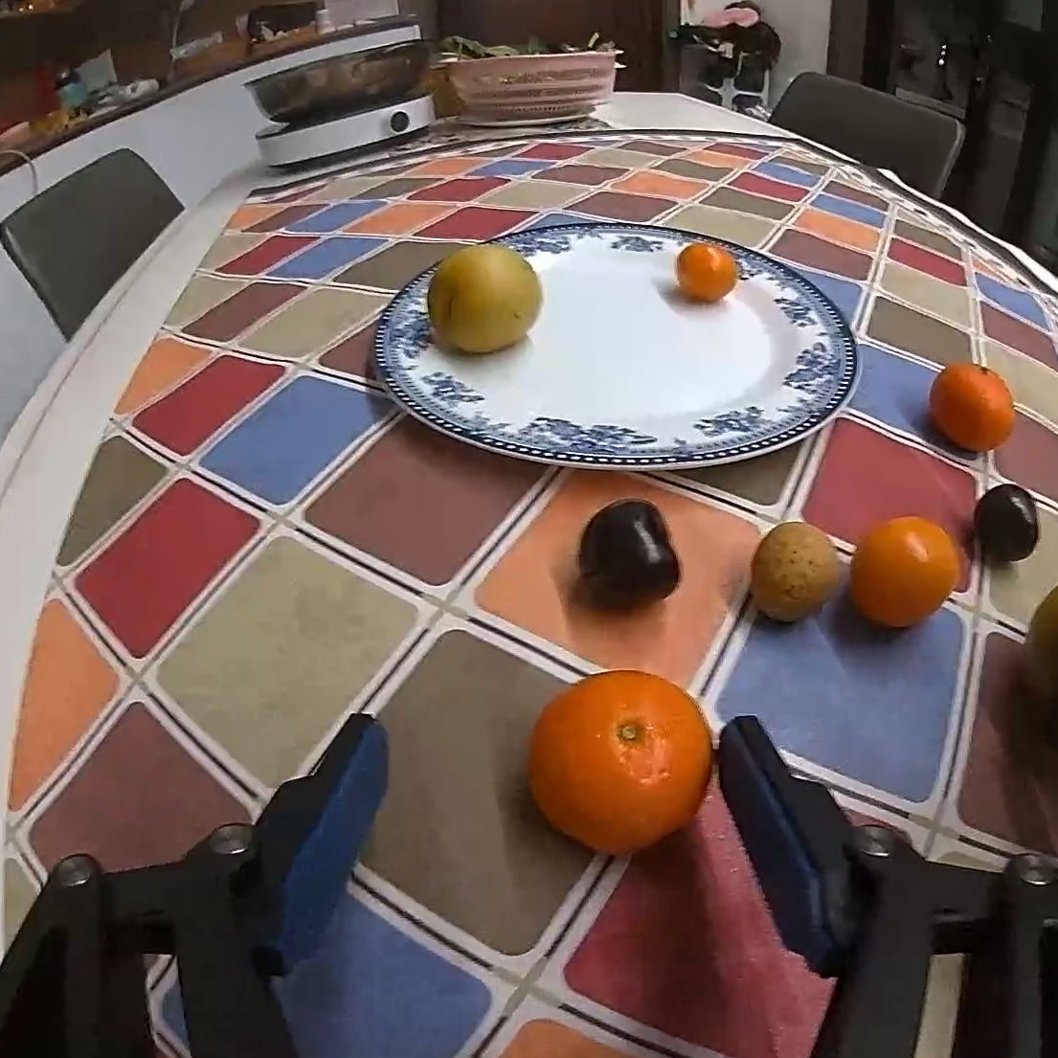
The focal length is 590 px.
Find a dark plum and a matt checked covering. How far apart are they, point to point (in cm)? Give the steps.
Dark plum: pixel (629, 554), depth: about 14.9 cm
Matt checked covering: pixel (329, 517), depth: about 19.2 cm
Offset across the image: about 9.7 cm
Depth offset = 19.2 - 14.9 = 4.3 cm
Straight-line distance = sqrt(offset across the image^2 + depth offset^2) = sqrt(9.7^2 + 4.3^2) = 10.6 cm
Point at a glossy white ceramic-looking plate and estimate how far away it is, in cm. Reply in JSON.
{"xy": [615, 371], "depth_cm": 22.9}
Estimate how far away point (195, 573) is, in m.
0.181
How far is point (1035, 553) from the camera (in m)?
0.169
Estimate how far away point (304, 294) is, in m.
0.309
